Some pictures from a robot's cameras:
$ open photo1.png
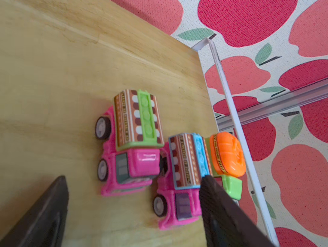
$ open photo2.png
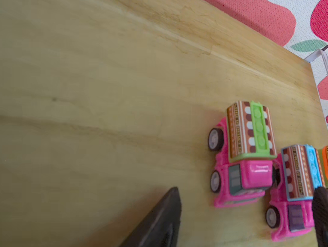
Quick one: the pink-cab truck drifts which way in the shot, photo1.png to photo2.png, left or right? right
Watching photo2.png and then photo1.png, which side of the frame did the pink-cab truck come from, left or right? right
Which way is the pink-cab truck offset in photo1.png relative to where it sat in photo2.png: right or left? left
